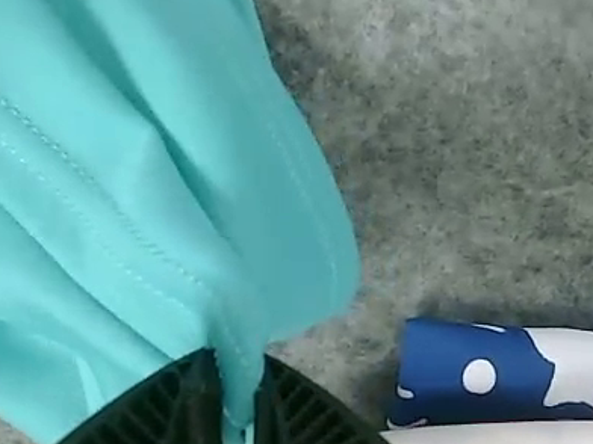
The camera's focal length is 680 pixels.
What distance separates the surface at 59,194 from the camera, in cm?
Close to 16 centimetres.
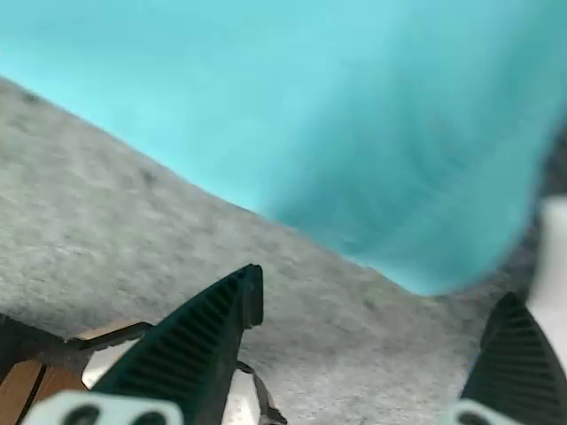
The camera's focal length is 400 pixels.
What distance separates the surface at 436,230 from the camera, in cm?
Close to 15 centimetres.
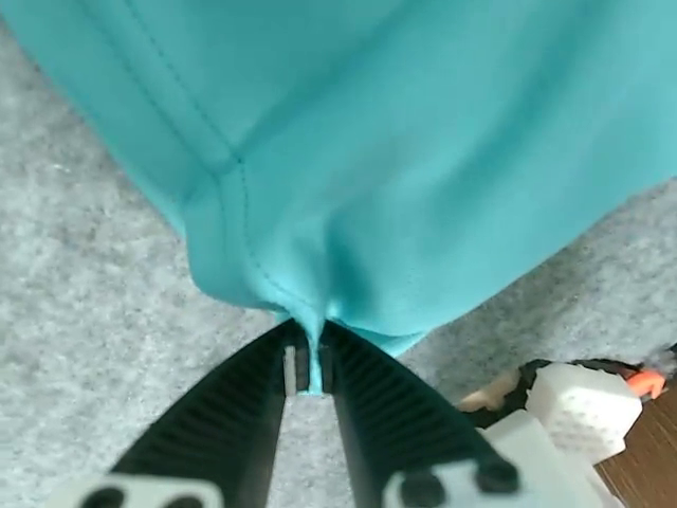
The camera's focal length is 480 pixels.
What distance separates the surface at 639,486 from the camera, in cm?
Close to 33 centimetres.
